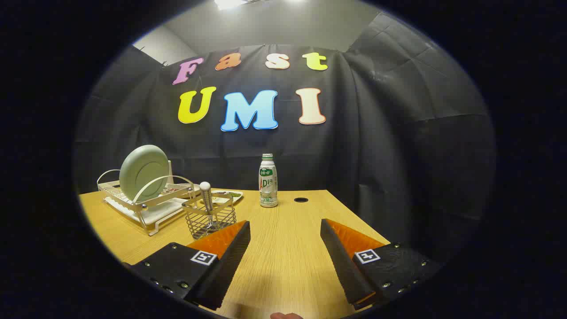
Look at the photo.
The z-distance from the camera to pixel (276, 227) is 317mm.
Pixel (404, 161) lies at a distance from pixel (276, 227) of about 650mm.
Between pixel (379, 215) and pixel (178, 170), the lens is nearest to pixel (379, 215).
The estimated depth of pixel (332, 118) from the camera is 812mm.
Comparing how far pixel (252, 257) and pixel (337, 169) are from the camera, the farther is pixel (337, 169).
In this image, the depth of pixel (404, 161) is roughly 527mm.
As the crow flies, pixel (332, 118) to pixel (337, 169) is 356mm.
